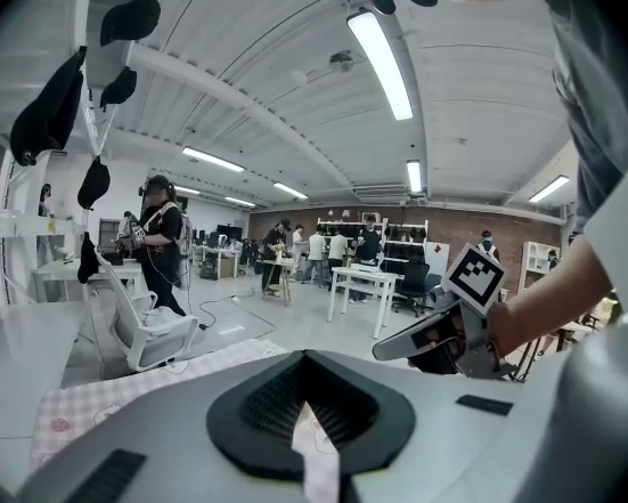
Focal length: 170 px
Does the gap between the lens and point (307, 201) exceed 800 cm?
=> Nope
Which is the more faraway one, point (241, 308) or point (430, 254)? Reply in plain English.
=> I'd go with point (430, 254).
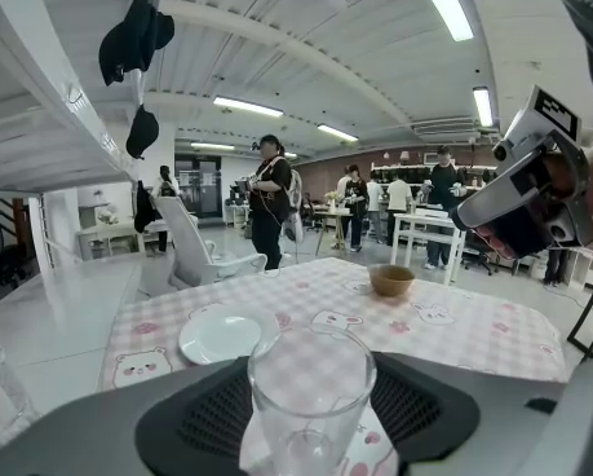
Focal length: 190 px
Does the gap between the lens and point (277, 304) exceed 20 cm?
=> Yep
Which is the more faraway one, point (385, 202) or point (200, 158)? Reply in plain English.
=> I'd go with point (200, 158).
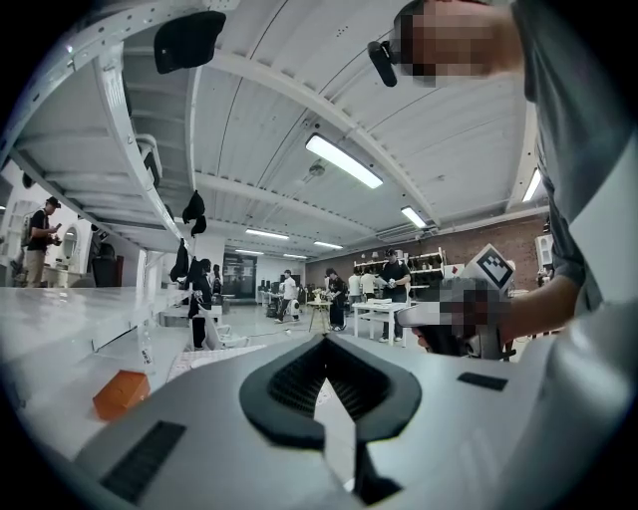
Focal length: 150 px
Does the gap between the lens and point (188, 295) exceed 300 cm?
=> Nope
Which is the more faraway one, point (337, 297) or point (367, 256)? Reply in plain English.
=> I'd go with point (367, 256).
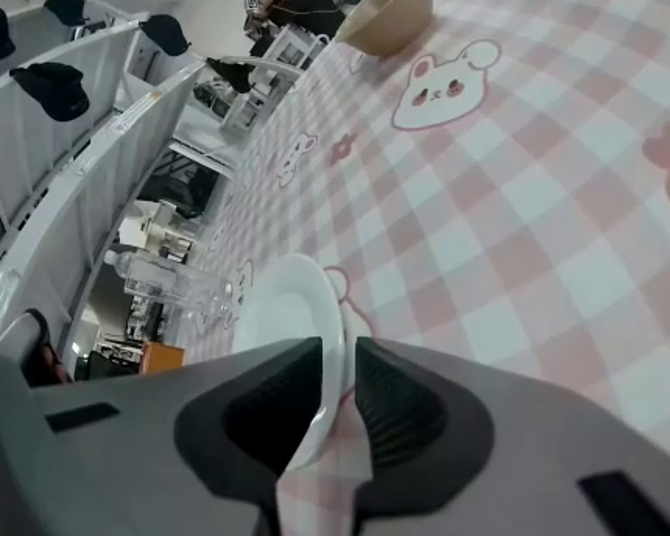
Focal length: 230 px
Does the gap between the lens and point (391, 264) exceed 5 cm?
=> Yep
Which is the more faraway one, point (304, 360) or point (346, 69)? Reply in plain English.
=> I'd go with point (346, 69).
